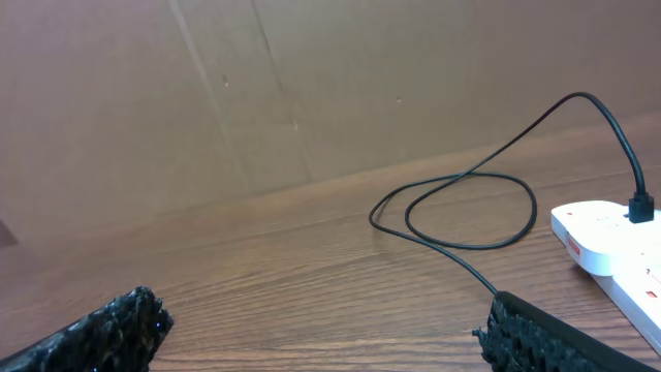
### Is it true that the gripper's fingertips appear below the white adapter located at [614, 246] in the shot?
yes

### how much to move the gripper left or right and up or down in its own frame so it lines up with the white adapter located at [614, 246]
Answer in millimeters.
215 to the right, 75 down

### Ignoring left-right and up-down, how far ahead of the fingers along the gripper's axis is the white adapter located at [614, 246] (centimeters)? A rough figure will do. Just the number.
14

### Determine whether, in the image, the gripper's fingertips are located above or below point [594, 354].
above

